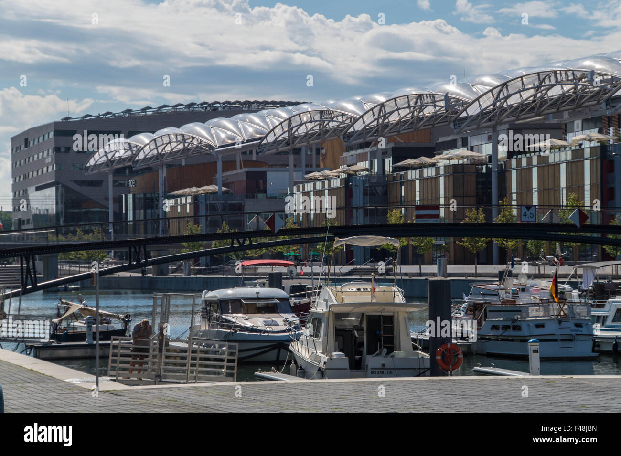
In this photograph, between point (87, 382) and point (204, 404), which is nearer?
point (204, 404)

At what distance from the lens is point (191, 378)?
23000 mm

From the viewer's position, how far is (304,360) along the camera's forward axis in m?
26.7

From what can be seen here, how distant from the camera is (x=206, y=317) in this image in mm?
37156

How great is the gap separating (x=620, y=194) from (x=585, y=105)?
35.8 ft

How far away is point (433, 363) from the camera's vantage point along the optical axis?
23812 millimetres

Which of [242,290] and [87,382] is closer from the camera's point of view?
[87,382]

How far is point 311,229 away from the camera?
107 ft

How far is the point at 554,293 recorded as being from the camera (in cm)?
3391

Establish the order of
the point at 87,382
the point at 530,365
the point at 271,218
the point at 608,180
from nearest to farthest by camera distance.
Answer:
the point at 87,382, the point at 530,365, the point at 271,218, the point at 608,180

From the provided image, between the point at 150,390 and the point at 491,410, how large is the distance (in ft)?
20.8

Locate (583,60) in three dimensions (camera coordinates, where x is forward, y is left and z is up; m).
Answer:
(75.44, -25.69, 15.75)

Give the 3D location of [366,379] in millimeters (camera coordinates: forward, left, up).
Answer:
(16328, -1131, -3088)

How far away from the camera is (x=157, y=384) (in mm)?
18719

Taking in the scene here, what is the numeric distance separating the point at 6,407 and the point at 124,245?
795 inches

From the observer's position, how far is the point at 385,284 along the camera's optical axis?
185ft

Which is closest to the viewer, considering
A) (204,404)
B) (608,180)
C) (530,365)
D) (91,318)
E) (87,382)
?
(204,404)

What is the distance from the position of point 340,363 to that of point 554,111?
57.9 metres

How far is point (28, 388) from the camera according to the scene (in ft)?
49.7

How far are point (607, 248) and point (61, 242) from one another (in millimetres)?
39646

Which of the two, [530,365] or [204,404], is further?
[530,365]

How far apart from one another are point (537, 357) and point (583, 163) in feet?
173

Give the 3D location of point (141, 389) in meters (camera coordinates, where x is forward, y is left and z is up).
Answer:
(15.12, 3.19, -3.04)
